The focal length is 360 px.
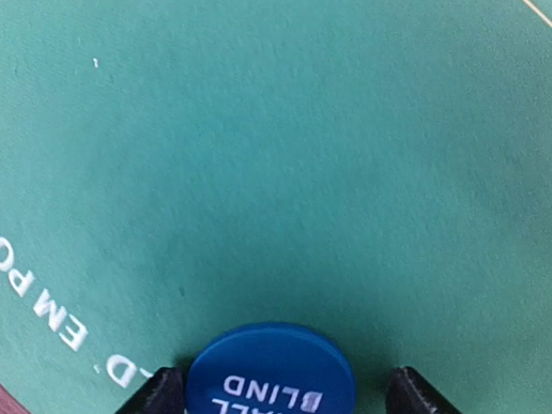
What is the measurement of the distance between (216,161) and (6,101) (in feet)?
0.238

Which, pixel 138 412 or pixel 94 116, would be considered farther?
pixel 94 116

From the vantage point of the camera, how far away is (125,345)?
95mm

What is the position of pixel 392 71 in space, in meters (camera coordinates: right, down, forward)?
(0.030, -0.035, 0.087)

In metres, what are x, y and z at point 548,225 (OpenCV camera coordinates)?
(0.084, 0.006, 0.090)

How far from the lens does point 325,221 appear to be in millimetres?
91

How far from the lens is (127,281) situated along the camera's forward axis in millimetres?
93

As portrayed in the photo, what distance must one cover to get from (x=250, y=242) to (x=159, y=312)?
0.107ft

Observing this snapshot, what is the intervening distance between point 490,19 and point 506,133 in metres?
0.035

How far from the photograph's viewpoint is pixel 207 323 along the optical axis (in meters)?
0.094

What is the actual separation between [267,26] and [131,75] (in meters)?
0.039

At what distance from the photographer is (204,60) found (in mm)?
87

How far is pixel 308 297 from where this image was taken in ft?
0.303

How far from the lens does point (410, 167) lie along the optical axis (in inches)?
3.51

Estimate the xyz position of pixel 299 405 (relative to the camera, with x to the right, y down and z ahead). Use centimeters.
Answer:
(0.6, 5.4, 8.9)

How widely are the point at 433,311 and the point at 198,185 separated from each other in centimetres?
7.3

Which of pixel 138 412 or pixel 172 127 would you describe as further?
pixel 172 127

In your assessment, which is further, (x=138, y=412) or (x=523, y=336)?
(x=523, y=336)

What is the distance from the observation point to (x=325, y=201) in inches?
3.55

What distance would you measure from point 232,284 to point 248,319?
1.1 centimetres

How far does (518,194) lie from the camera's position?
0.293 ft
